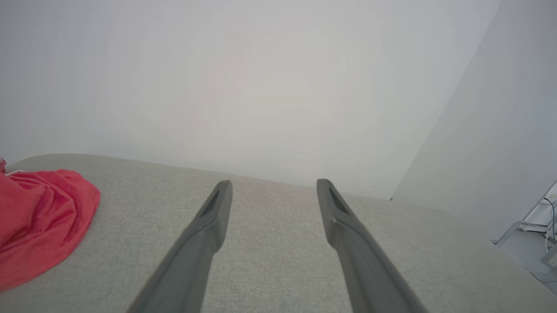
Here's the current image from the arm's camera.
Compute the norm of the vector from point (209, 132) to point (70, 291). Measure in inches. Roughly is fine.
18 inches or so.
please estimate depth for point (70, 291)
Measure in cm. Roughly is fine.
The camera is 19 centimeters from point (70, 291).
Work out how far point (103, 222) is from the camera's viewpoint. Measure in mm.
Somewhere near 269 millimeters.
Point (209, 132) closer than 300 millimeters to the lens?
No.
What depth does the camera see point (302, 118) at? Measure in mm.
The camera is 613 millimeters from point (302, 118).
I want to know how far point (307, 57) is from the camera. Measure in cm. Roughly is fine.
About 54 centimeters from the camera.
